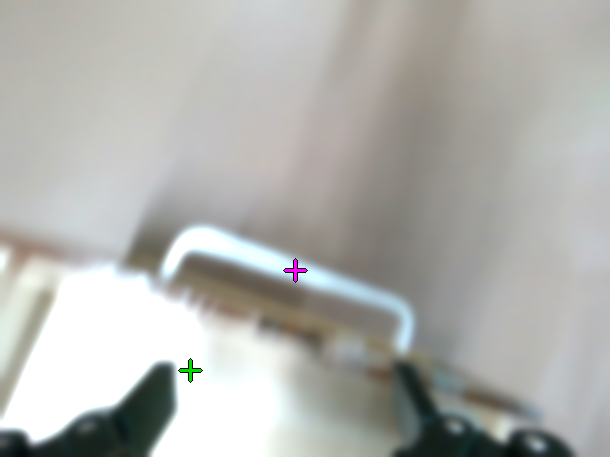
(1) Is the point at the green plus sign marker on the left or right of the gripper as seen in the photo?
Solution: left
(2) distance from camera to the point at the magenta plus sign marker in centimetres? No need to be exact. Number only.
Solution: 39
